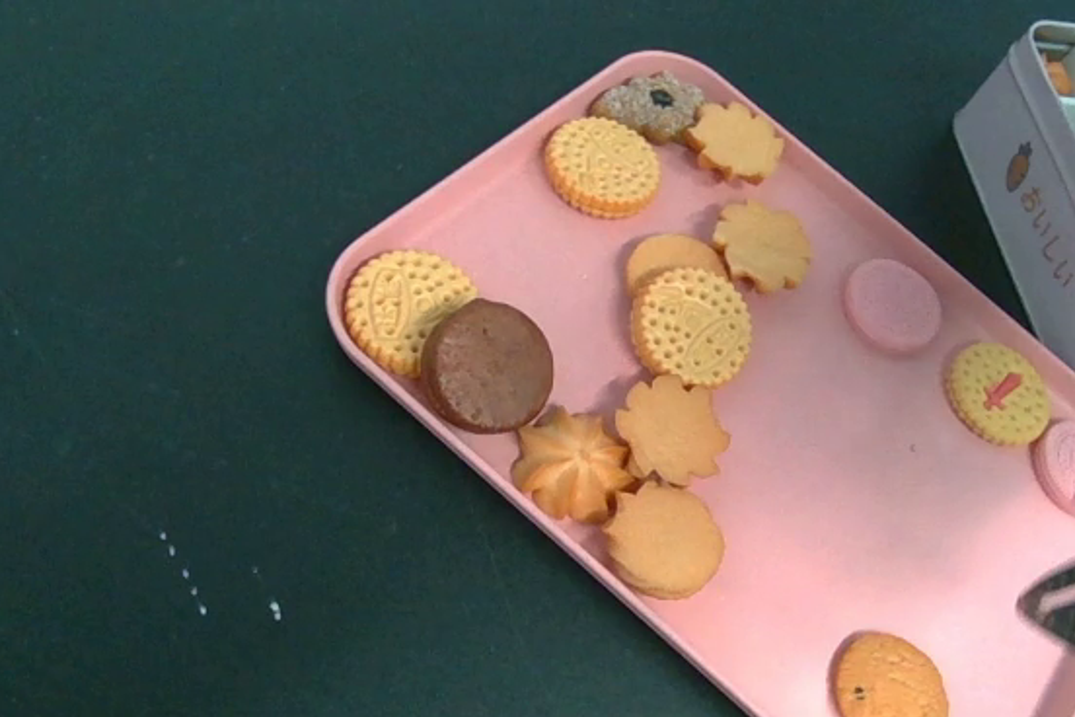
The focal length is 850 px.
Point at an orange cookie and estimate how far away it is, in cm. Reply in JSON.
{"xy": [737, 141], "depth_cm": 36.5}
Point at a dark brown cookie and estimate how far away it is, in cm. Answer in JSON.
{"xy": [489, 369], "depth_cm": 27.8}
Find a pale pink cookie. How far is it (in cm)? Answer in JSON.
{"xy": [890, 302], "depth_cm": 36.2}
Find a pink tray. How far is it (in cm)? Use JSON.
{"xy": [890, 525], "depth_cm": 32.5}
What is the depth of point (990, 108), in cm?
41.1
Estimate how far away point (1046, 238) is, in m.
0.384
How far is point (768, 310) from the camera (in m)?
0.349
